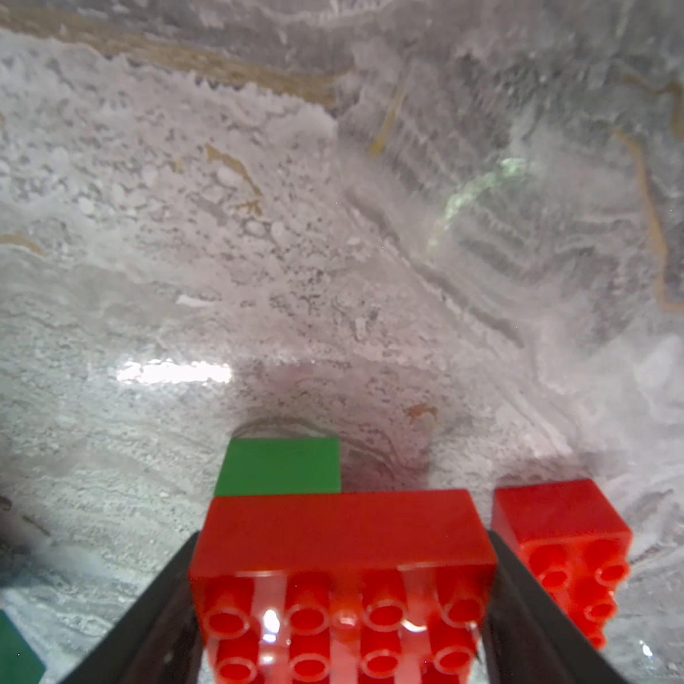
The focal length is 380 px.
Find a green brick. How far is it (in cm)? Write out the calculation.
Pixel: (277, 473)
Edge pixels: (222, 467), (340, 463)
Size in pixels = sqrt((340 - 222)^2 + (467 - 463)^2) = 118 px
Real size: about 3.2 cm
Distance = focal length * real size / size in pixels = 380 * 3.2 / 118 = 10.3 cm
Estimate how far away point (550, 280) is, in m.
0.095
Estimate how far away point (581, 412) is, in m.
0.112
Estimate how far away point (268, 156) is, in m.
0.081
